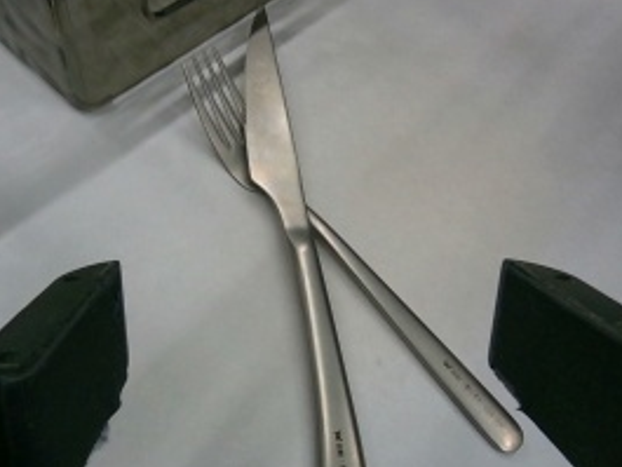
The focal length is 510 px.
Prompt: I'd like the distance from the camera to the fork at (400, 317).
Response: 19.6 cm

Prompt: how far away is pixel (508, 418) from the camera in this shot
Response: 18.8 cm

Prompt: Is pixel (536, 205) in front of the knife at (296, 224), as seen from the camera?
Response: Nope

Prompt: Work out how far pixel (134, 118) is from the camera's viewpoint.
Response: 21.7 cm

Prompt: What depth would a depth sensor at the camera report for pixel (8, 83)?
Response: 21.1 cm

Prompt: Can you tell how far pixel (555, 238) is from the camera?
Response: 23.7 cm

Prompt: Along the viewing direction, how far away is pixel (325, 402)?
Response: 17.3 cm

